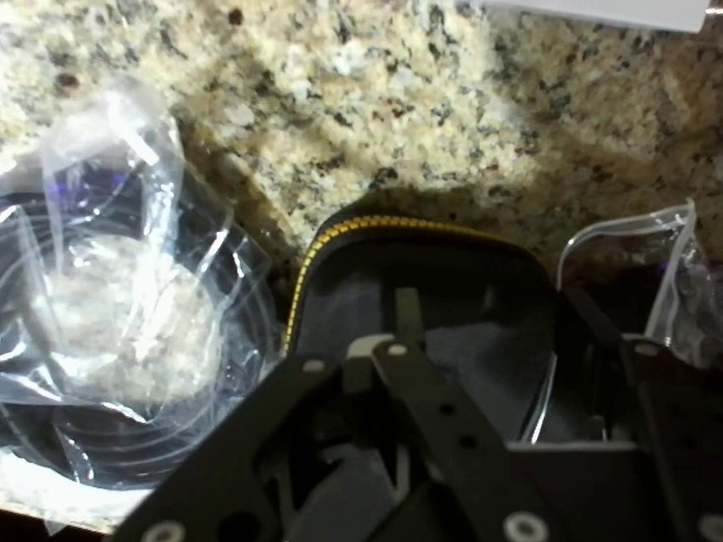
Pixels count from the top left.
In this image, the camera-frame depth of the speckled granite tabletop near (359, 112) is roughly 8.2 inches.
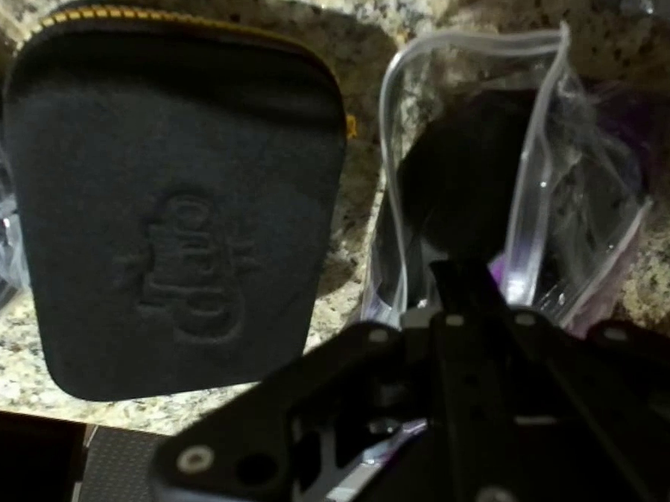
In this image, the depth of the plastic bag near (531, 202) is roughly 6.8 inches.
